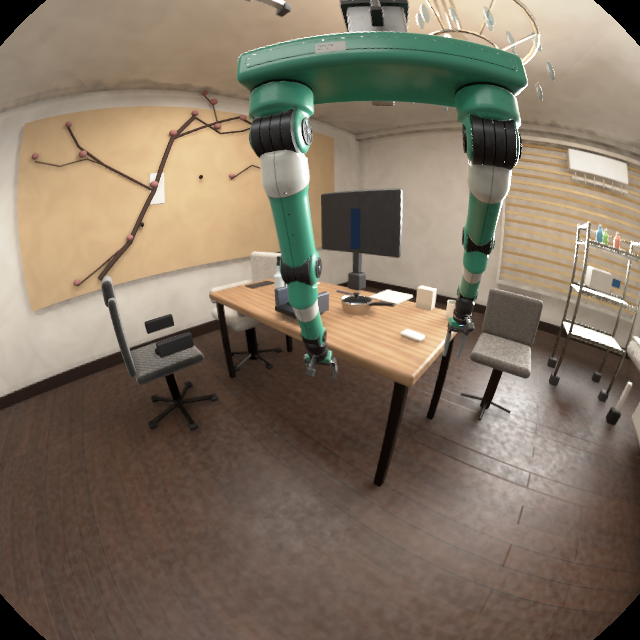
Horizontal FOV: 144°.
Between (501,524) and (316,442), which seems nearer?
(501,524)

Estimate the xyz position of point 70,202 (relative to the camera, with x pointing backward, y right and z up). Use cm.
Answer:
(-137.9, -237.0, 111.6)

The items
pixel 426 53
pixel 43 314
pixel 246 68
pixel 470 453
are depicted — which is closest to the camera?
pixel 426 53

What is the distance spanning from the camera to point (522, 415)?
1.411 metres

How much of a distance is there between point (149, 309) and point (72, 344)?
1012 millimetres

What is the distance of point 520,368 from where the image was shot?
1.187 metres

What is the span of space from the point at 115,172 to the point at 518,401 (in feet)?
13.894

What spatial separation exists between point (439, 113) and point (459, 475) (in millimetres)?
4231

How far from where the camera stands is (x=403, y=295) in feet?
5.263

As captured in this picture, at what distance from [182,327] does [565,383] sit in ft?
14.024

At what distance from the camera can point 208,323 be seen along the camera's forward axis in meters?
2.925

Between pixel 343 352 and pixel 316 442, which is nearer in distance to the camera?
pixel 343 352

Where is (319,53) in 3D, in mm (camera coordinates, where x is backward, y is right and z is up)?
(-247, -1, 430)

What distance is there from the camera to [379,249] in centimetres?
155.4

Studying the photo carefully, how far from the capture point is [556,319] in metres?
2.619

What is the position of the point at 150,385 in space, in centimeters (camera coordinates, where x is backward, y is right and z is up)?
(-188.0, -152.5, -58.9)

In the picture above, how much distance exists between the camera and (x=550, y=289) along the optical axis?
8.548ft

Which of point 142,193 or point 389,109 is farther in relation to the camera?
point 389,109

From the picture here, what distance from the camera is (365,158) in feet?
13.498

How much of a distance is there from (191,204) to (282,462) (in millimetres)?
2652

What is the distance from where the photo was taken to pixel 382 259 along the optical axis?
4.590 meters

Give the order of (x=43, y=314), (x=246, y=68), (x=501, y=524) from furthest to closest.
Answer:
(x=43, y=314), (x=501, y=524), (x=246, y=68)

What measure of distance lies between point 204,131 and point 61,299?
93.60 inches
